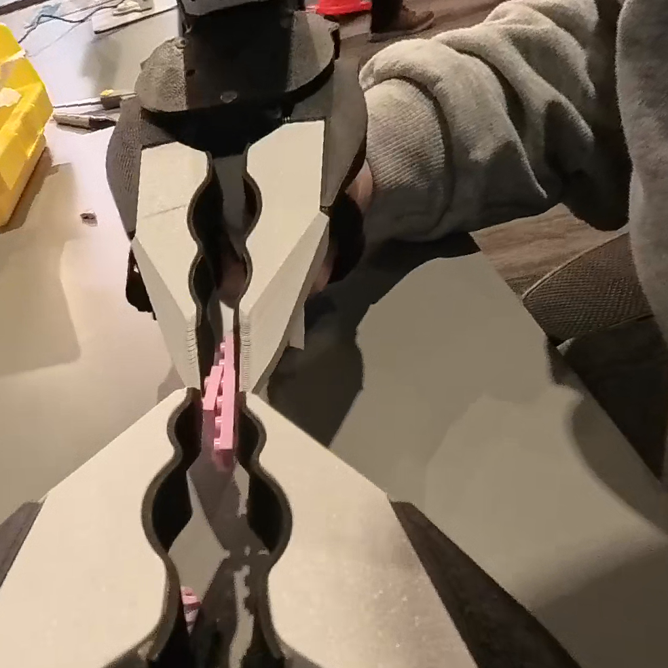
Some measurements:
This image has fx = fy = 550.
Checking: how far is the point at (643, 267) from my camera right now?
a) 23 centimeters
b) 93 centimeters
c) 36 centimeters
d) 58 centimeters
a) 23 centimeters
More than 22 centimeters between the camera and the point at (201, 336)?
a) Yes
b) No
b) No
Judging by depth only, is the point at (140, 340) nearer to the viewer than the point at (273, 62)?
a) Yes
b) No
b) No
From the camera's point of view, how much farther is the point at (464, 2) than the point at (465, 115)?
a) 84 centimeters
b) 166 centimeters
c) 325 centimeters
c) 325 centimeters
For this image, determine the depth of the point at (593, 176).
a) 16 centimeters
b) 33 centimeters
b) 33 centimeters
